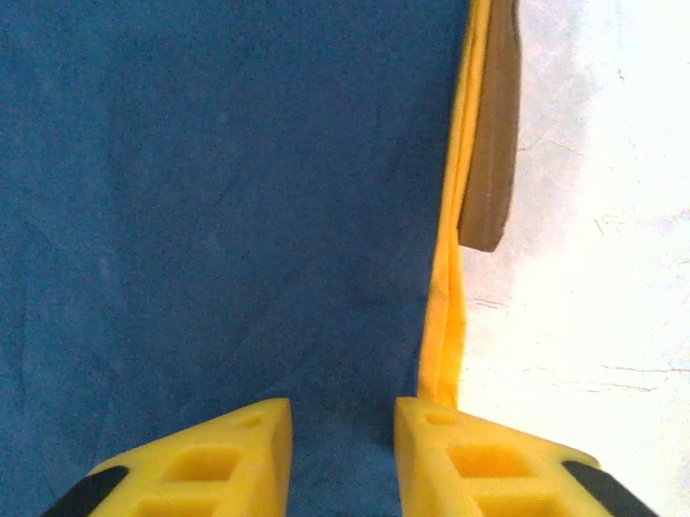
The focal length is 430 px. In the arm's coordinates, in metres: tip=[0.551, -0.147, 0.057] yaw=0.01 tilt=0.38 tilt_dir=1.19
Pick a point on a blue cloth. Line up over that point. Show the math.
Blue cloth: pixel (221, 167)
Going straight down, the gripper lands at: (336, 400)
Gap right in the picture ≈ -0.025 m
Gap up in the picture ≈ 0.056 m
Picture right, in the arm's axes = (cos(yaw), sin(yaw)) = (cos(0.01), sin(0.01)) = (1.000, 0.010)
Picture up, in the arm's axes = (-sin(yaw), cos(yaw)) = (-0.010, 1.000)
Move = gap right * picture right + gap up * picture up = -0.025 * (1.000, 0.010) + 0.056 * (-0.010, 1.000) = (-0.026, 0.056) m
Target = tip + move = (0.551, -0.147) + (-0.026, 0.056) = (0.525, -0.091) m
Distance to move = sqrt((-0.026)^2 + 0.056^2) = 0.062 m
Lined up before moving (within 0.02 m)? 0.062 >= 0.02, so no
